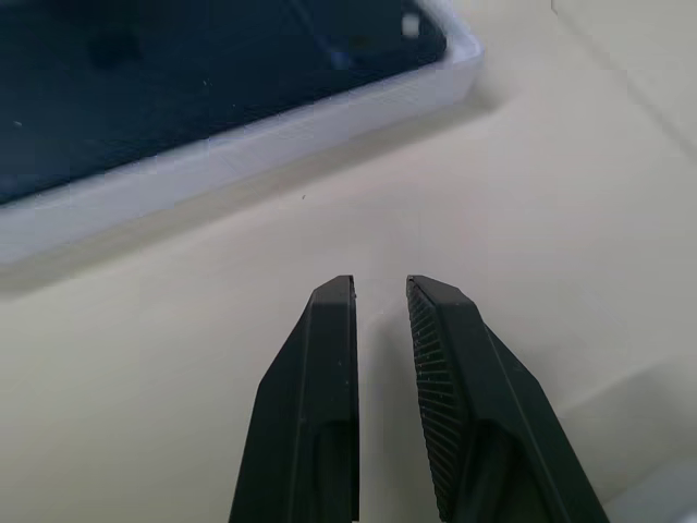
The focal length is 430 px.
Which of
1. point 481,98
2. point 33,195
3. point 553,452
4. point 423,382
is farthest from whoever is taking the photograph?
point 481,98

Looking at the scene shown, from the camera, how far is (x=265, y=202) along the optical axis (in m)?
0.143

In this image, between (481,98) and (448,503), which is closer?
(448,503)

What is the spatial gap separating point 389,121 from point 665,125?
0.117 metres

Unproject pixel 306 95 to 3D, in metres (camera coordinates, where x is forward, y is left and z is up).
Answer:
(0.140, 0.012, 0.054)

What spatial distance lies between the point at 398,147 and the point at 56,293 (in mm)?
120

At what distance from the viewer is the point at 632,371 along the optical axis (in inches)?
5.05

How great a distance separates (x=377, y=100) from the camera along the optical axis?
0.481 feet

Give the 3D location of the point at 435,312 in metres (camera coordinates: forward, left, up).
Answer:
(0.074, -0.016, -0.009)

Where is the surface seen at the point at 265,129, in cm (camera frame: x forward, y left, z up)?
(13.6, 2.5, 4.2)

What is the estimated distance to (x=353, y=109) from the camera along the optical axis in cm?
14.5

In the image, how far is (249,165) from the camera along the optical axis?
143 mm

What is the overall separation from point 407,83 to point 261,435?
0.415 ft

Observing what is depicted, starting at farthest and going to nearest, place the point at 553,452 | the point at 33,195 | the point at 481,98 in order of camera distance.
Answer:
the point at 481,98
the point at 33,195
the point at 553,452

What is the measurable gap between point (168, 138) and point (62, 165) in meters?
0.031

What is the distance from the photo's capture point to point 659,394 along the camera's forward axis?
0.413ft

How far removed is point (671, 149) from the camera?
169mm

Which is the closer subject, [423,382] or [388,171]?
[423,382]

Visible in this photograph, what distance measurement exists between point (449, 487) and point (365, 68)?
12.8cm

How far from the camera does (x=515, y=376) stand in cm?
6.4

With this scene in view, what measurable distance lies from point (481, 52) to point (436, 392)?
0.132m

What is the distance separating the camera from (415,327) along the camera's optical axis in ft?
0.284
